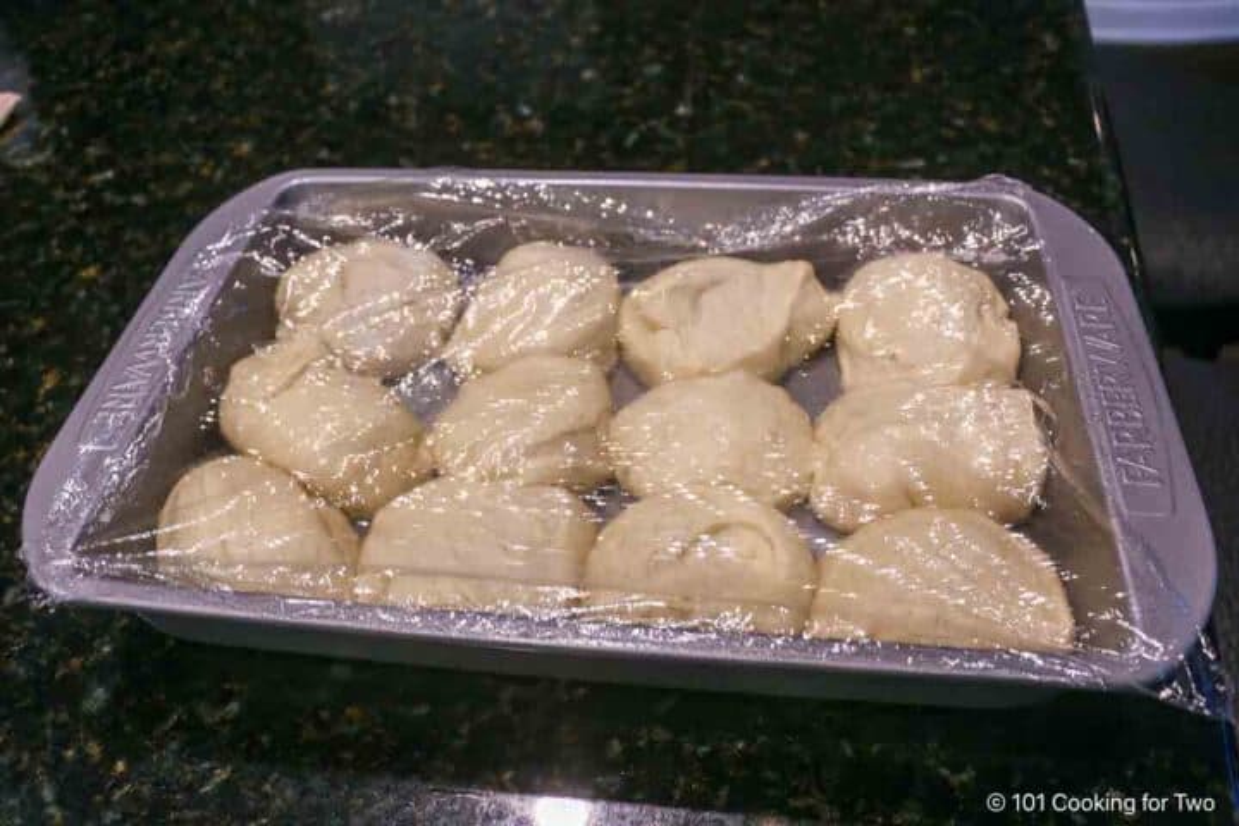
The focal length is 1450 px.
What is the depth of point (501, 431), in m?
0.517
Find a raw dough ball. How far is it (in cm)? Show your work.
Pixel: (943, 584)
Endpoints: (819, 573), (1064, 594)
Span in the image = sqrt((1064 - 819)^2 + (594 - 573)^2) = 246 px
Real span: about 7.7 cm
Distance = focal length * real span / span in the image = 1450 * 7.7 / 246 = 45.4 cm
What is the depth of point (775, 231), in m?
0.573
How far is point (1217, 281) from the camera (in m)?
0.623
